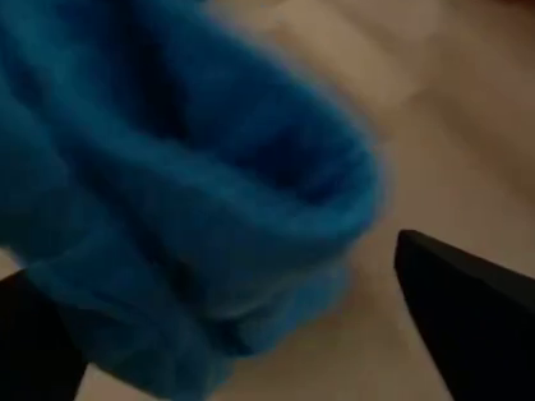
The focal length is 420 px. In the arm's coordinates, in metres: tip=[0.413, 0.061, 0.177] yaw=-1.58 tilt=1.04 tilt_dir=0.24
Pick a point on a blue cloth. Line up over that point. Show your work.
Blue cloth: at (125, 158)
Going straight down, the gripper lands at: (256, 244)
Gap right in the image ≈ -0.003 m
Gap up in the image ≈ -0.011 m (as if seen from straight overhead; perspective puts the point's pixel above the landing spot)
Image right, in the arm's axes = (cos(yaw), sin(yaw)) = (cos(-1.58), sin(-1.58)) = (-0.009, -1.000)
Image up, in the arm's axes = (-sin(yaw), cos(yaw)) = (1.000, -0.009)
Move = gap right × image right + gap up × image up = -0.003 × (-0.009, -1.000) + (-0.011) × (1.000, -0.009) = (-0.011, 0.003) m
New position = tip + move = (0.413, 0.061) + (-0.011, 0.003) = (0.402, 0.064) m
Distance to move = √((-0.011)² + 0.003²) = 0.011 m
Lined up before the move (within 0.02 m)? 0.011 < 0.02, so yes
